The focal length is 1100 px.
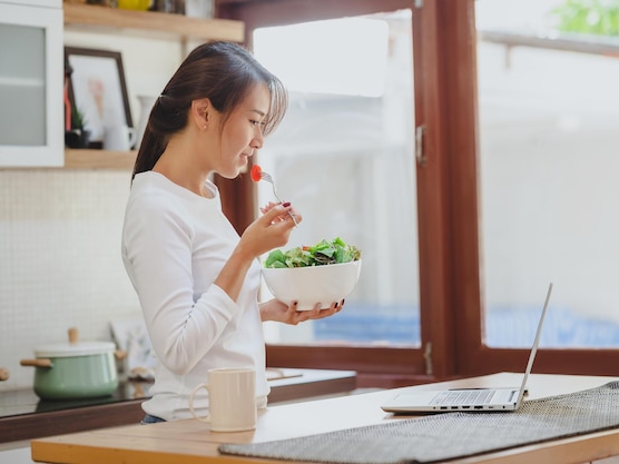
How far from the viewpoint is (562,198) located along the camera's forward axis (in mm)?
3507

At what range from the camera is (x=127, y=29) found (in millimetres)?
3479

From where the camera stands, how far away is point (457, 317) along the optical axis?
354cm

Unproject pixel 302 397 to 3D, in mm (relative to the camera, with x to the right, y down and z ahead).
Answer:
(-22, 498, 3291)

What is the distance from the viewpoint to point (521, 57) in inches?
140

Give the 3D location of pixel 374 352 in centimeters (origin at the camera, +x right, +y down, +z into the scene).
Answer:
(22, 40, 367)

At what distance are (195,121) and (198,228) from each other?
0.83 ft

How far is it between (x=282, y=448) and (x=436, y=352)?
1990 millimetres

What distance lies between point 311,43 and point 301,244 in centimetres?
70

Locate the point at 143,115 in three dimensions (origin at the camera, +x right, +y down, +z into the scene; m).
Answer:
(-0.53, -0.37, 3.50)

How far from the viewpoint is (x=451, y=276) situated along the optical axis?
3543mm

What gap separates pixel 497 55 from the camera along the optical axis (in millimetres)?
3562

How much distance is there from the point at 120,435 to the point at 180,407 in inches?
9.5

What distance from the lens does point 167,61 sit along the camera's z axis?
151 inches

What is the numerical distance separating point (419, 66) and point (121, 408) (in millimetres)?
1461

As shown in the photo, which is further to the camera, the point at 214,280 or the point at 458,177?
the point at 458,177

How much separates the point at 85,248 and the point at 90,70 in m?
0.58

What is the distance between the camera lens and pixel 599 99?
3535 millimetres

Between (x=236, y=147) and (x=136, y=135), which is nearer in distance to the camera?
(x=236, y=147)

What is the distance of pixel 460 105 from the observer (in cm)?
354

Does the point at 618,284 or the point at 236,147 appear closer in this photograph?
the point at 236,147
